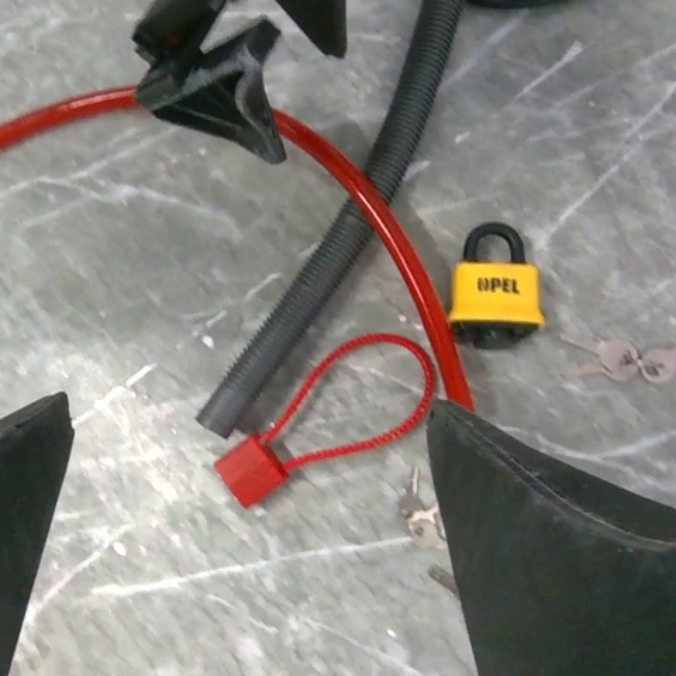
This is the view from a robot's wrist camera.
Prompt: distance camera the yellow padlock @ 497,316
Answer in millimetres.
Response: Close to 325 millimetres.

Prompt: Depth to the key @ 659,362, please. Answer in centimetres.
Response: Roughly 33.1 centimetres from the viewpoint.

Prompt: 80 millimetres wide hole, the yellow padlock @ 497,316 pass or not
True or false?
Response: true

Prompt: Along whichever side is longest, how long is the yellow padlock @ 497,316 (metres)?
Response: My estimate is 0.072 metres.

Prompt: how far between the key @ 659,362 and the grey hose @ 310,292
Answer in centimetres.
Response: Best guess: 19.5 centimetres.

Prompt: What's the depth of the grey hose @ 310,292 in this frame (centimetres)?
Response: Estimated at 36.0 centimetres.

